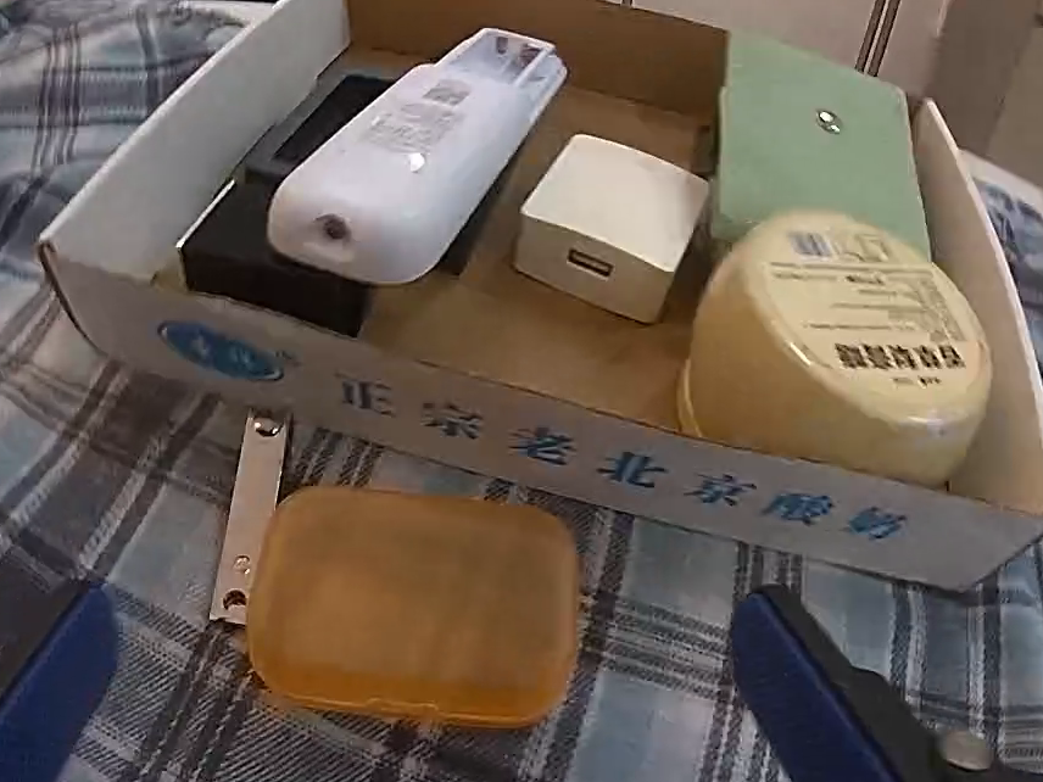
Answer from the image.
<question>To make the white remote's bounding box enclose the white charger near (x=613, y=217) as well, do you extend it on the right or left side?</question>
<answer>right</answer>
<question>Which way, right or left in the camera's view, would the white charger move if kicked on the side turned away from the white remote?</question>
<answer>left</answer>
